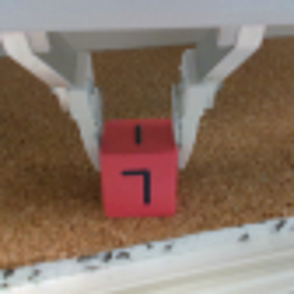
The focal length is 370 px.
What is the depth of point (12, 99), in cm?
28.8
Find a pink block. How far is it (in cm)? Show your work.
Location: (141, 166)
Opposite edges: (103, 168), (176, 168)
Size in pixels = 176 − 103 = 73 px
True size ≈ 3.4 cm
Distance = focal length × true size / size in pixels = 370 × 3.4 / 73 = 17.2 cm
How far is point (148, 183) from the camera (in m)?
0.174
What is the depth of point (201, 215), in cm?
17.5
